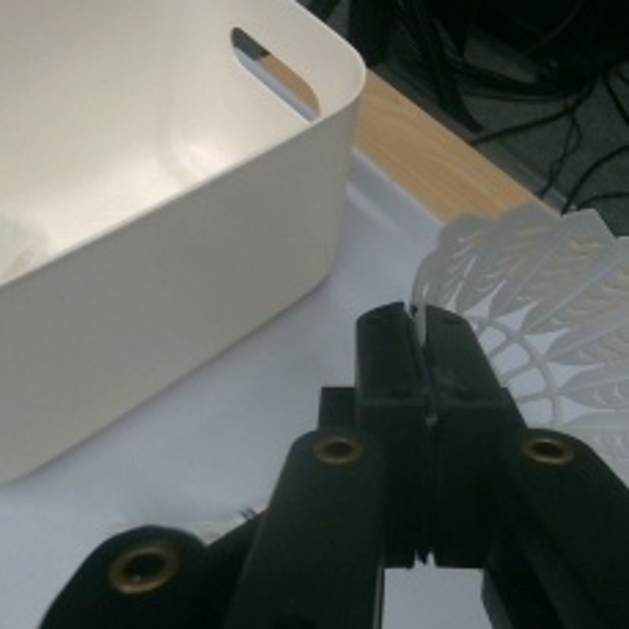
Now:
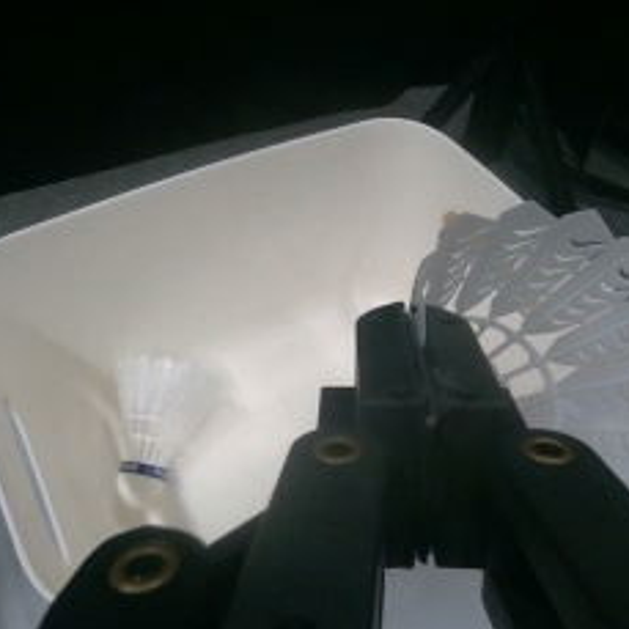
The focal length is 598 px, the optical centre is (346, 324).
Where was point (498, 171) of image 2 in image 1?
[387, 75]
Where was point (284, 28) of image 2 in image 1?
out of view
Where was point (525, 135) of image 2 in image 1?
[406, 31]
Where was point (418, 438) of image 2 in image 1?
on the gripper
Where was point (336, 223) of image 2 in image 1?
[129, 59]
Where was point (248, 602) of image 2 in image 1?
on the gripper
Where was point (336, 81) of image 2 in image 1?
out of view
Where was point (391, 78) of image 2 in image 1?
out of view
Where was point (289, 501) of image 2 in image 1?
on the gripper
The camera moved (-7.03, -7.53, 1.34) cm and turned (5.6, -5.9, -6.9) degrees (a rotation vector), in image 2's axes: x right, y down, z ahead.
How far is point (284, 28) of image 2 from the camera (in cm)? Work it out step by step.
Same point in image 1: out of view, so can't triangulate
Estimated depth ≈ 129.6 cm
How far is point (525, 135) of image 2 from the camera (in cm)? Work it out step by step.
Same point in image 1: (406, 31)
Lens distortion: small
With the camera's turn undone = (406, 31) rotated by (-5.6, 5.9, 6.9) degrees = (496, 108)
Parallax in x = 496 − 525 = -29 px
Pixels from centre = 496 − 346 = 150 px
Depth = (focal length × move right − pixels from centre × move ahead) ÷ parallax = (598 × (-7.03) − 150 × 1.34) ÷ (-29) = (-4203.94 − 201) ÷ (-29) = -4404.94 ÷ (-29) = 151.9 cm
